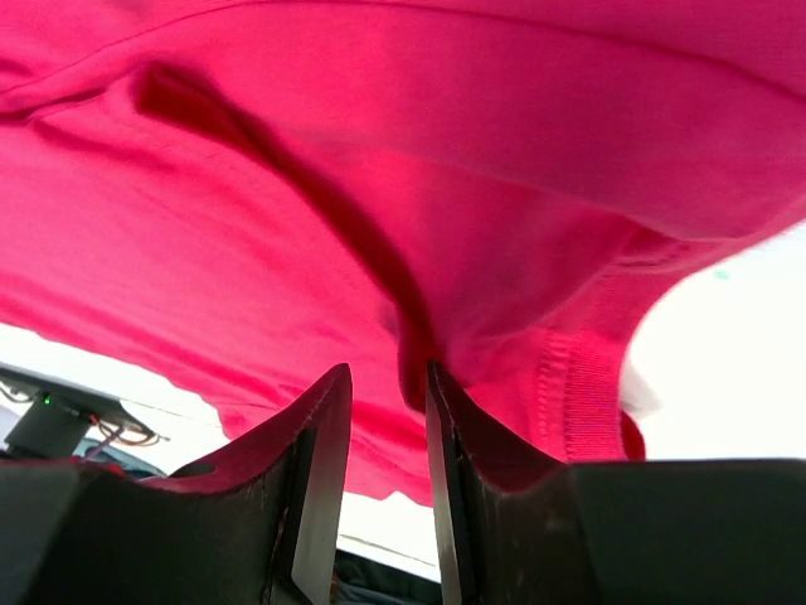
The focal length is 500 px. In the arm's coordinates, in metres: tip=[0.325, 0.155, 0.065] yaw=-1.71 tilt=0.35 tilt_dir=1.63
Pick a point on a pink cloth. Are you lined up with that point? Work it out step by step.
Pink cloth: pixel (417, 340)
Going straight down, the gripper lands at: (415, 304)
Error right in the picture ≈ 0.002 m
Error up in the picture ≈ -0.016 m
Picture right, in the arm's axes = (cos(yaw), sin(yaw)) = (cos(-1.71), sin(-1.71)) = (-0.139, -0.990)
Picture up, in the arm's axes = (-sin(yaw), cos(yaw)) = (0.990, -0.139)
Move = error right * picture right + error up * picture up = 0.002 * (-0.139, -0.990) + (-0.016) * (0.990, -0.139) = (-0.016, 0.000) m
New position = tip + move = (0.325, 0.155) + (-0.016, 0.000) = (0.309, 0.155) m
Length of the move = sqrt((-0.016)^2 + 0.000^2) = 0.016 m
Lined up (within 0.02 m)? 0.016 < 0.02, so yes
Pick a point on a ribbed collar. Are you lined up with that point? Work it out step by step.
Ribbed collar: pixel (586, 391)
Going straight down, the gripper lands at: (415, 304)
Error right in the picture ≈ 0.060 m
Error up in the picture ≈ -0.018 m
Picture right, in the arm's axes = (cos(yaw), sin(yaw)) = (cos(-1.71), sin(-1.71)) = (-0.139, -0.990)
Picture up, in the arm's axes = (-sin(yaw), cos(yaw)) = (0.990, -0.139)
Move = error right * picture right + error up * picture up = 0.060 * (-0.139, -0.990) + (-0.018) * (0.990, -0.139) = (-0.026, -0.057) m
New position = tip + move = (0.325, 0.155) + (-0.026, -0.057) = (0.299, 0.098) m
Length of the move = sqrt((-0.026)^2 + (-0.057)^2) = 0.063 m
Lined up (within 0.02 m)? 0.063 >= 0.02, so no
